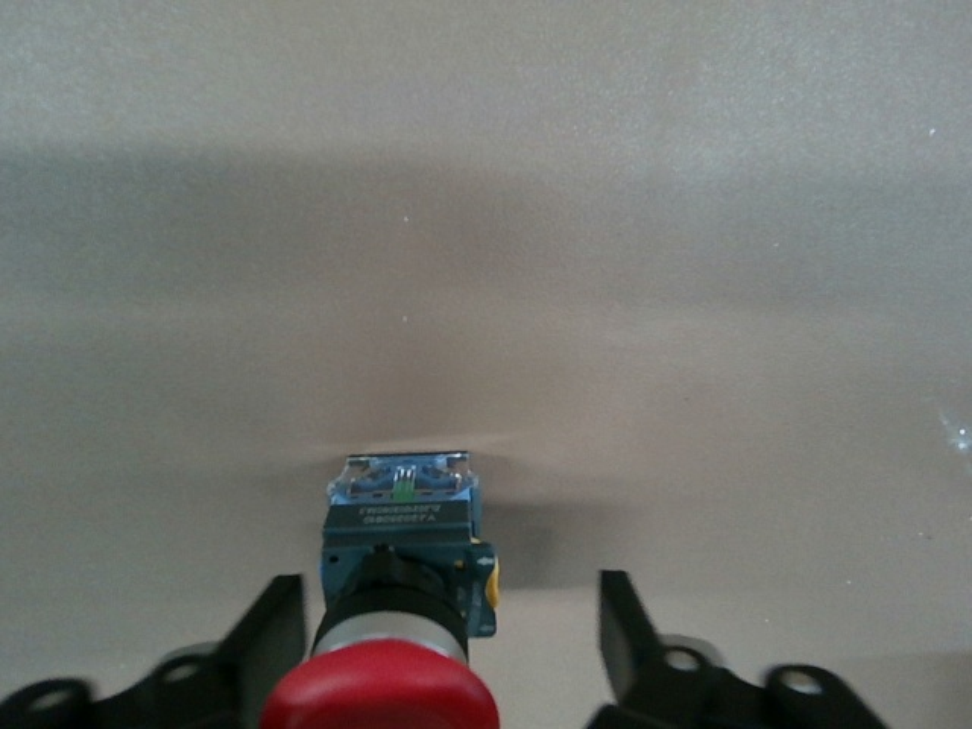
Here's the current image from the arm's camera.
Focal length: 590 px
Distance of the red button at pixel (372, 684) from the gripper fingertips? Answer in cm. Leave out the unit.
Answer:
7.6
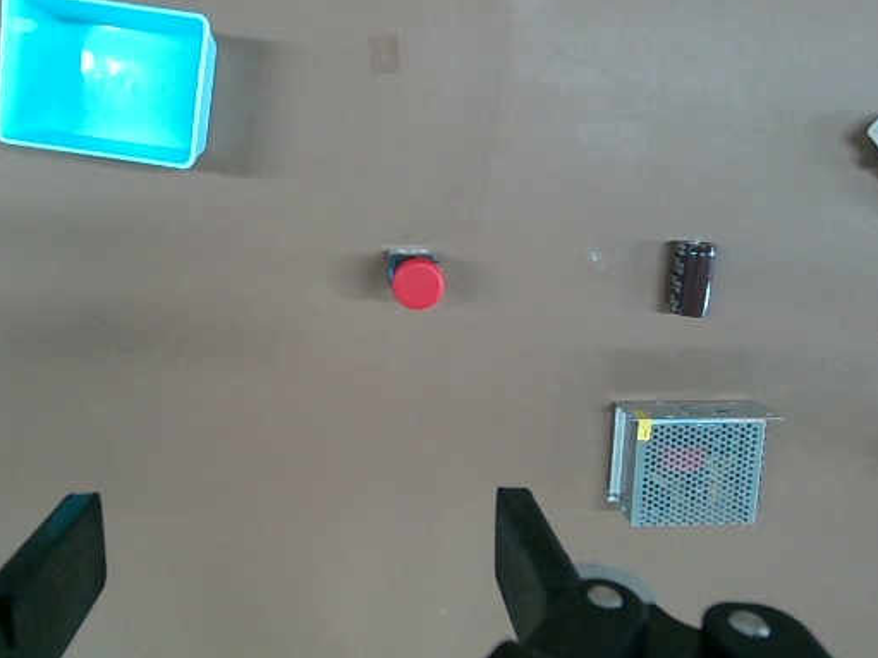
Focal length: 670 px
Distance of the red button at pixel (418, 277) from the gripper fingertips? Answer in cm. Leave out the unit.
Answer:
33.9
